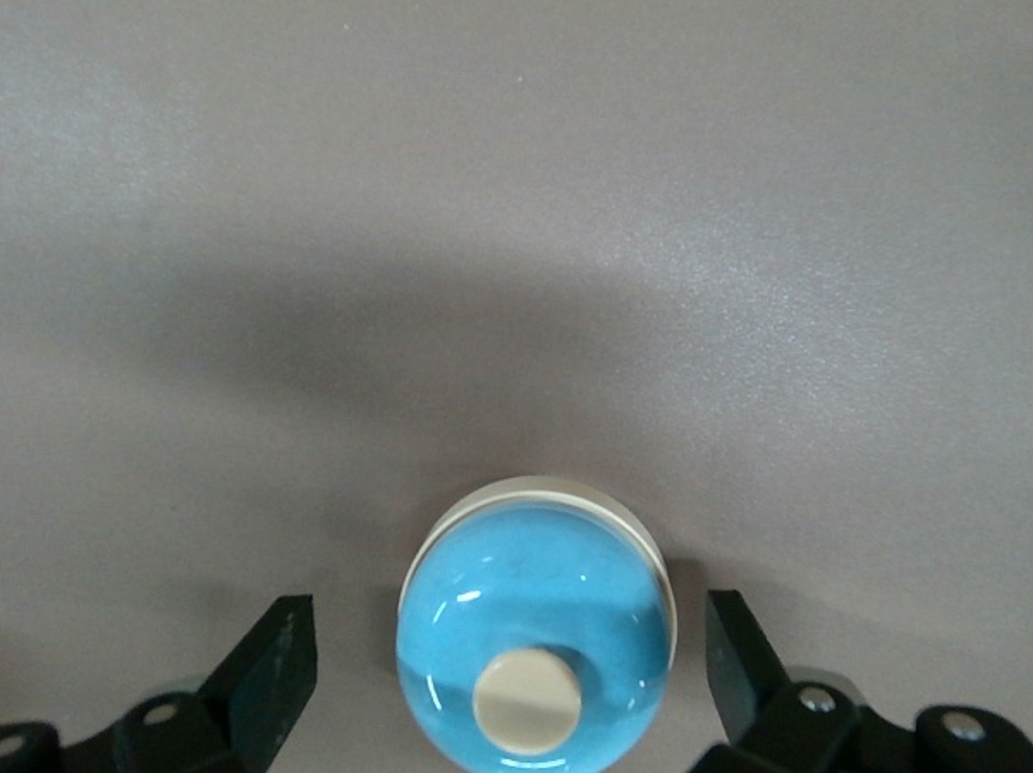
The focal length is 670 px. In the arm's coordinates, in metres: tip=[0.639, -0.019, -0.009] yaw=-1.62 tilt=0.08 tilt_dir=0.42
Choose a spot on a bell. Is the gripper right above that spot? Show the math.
Bell: pixel (535, 636)
Where the gripper would land: (510, 605)
Offset right in the image ≈ 0.008 m
Offset up in the image ≈ 0.010 m, after correcting for the viewing angle (in raw pixels, the point is below the landing spot)
Image right, in the arm's axes = (cos(yaw), sin(yaw)) = (cos(-1.62), sin(-1.62)) = (-0.049, -0.999)
Image up, in the arm's axes = (-sin(yaw), cos(yaw)) = (0.999, -0.049)
Move = offset right × image right + offset up × image up = 0.008 × (-0.049, -0.999) + 0.010 × (0.999, -0.049) = (0.010, -0.008) m
Target = tip + move = (0.639, -0.019) + (0.010, -0.008) = (0.649, -0.027) m
Distance to move = √(0.010² + (-0.008)²) = 0.013 m
Lined up (within 0.02 m)? 0.013 < 0.02, so yes
